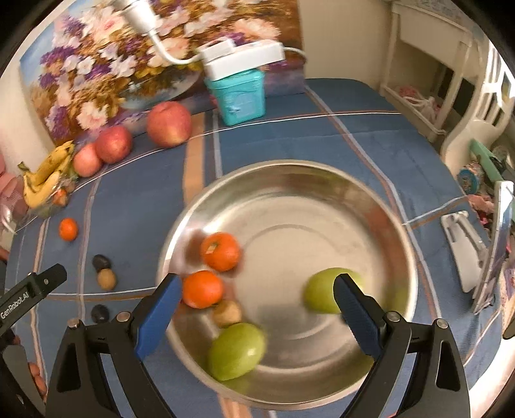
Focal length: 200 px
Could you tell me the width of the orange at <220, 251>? 3.5 centimeters
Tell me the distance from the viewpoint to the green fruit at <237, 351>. 12.0 centimeters
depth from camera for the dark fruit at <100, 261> 18.2 centimeters
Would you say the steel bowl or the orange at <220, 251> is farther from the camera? the steel bowl
